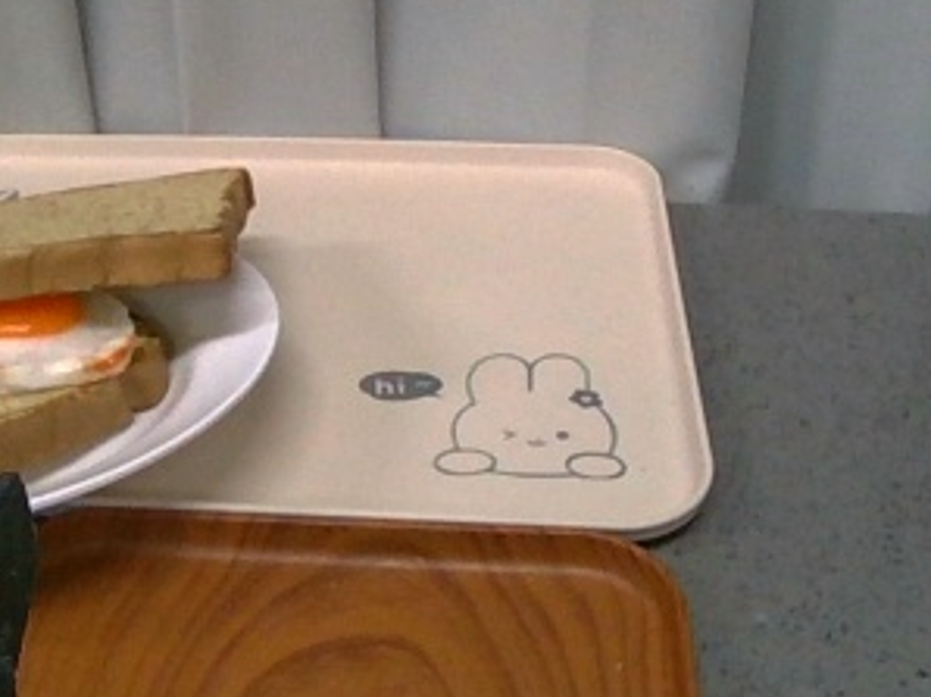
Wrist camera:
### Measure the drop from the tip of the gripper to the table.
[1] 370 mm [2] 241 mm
[2] 241 mm

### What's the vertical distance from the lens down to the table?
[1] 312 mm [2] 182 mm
[1] 312 mm

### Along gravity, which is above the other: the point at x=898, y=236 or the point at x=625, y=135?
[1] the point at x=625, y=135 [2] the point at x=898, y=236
[1] the point at x=625, y=135

